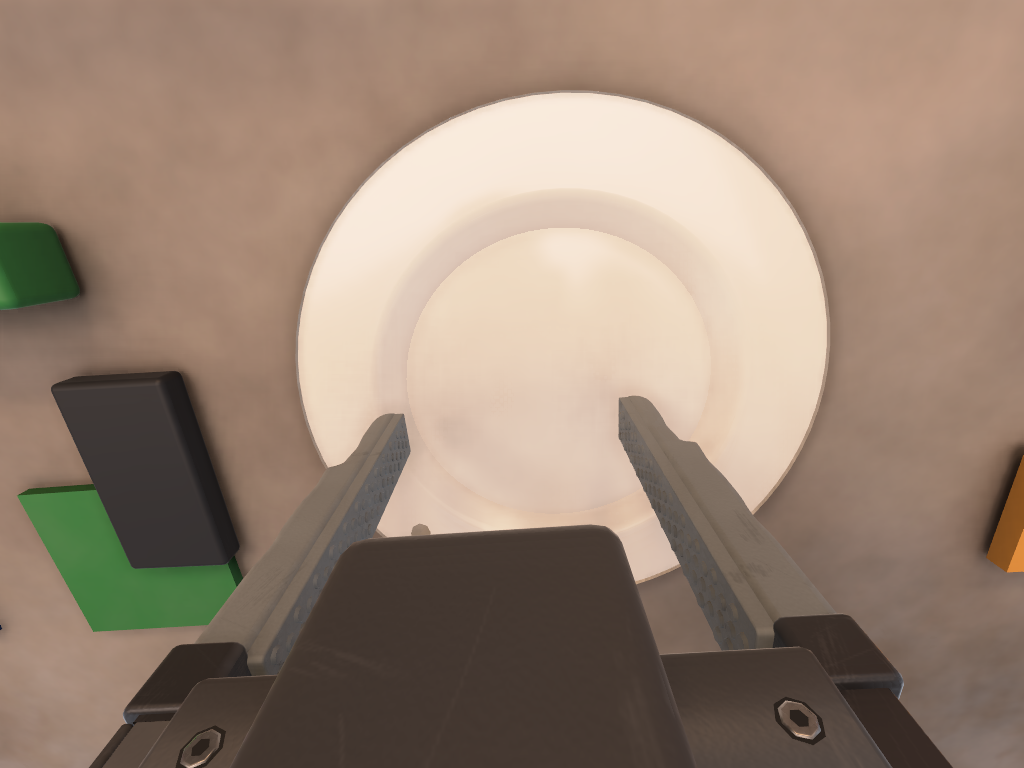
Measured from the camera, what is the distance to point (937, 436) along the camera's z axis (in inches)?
8.15

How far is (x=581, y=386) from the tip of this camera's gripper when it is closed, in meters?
0.04

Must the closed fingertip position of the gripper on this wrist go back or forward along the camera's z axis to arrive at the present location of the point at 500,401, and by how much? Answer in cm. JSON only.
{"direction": "forward", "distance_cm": 2.9}

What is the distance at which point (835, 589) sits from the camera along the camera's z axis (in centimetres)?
24.0

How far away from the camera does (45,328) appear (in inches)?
7.53

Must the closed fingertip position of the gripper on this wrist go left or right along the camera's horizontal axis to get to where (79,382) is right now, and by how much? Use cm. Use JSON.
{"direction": "left", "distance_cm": 18.5}

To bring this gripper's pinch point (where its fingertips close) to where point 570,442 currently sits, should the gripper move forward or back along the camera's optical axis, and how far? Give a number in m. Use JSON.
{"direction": "forward", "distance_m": 0.036}

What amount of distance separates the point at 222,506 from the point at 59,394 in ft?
0.27

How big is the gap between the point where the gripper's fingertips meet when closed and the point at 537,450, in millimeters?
42

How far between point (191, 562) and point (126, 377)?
3.78 inches

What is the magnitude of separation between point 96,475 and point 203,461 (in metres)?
0.05

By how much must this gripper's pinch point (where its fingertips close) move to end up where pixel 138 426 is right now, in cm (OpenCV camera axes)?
(-16.3, 0.3, 2.4)

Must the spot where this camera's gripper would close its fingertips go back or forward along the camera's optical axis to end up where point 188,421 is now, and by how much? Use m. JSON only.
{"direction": "forward", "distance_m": 0.031}

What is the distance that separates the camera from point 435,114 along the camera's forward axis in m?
0.16

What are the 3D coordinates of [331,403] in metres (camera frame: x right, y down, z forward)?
(-0.077, 0.008, 0.188)

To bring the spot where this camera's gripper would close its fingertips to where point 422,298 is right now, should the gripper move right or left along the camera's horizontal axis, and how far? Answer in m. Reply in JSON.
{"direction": "left", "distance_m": 0.036}

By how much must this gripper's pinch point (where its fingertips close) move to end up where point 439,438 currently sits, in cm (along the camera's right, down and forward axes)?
(-3.4, 1.0, 3.5)

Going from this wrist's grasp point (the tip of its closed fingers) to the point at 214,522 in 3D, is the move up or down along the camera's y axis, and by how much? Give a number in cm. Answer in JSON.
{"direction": "down", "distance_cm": 5.1}

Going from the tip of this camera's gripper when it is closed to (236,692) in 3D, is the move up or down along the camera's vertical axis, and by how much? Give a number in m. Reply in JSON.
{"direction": "down", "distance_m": 0.024}

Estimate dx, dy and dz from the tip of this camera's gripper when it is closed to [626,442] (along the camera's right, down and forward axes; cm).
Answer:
(4.0, 0.5, -1.2)
